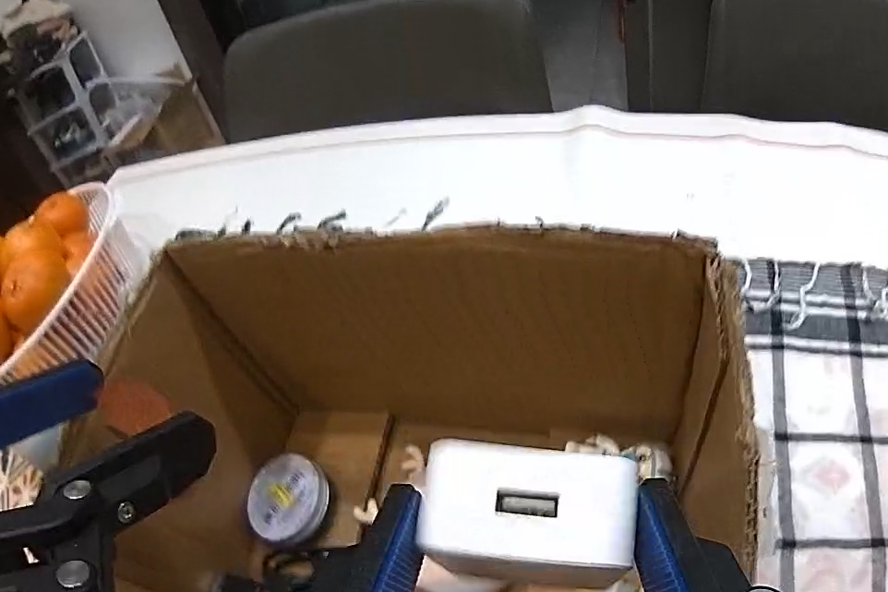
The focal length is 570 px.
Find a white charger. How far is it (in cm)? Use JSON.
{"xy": [530, 508], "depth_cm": 10.6}
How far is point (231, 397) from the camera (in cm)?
26.7
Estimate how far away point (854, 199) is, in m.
0.387
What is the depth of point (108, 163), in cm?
134.3
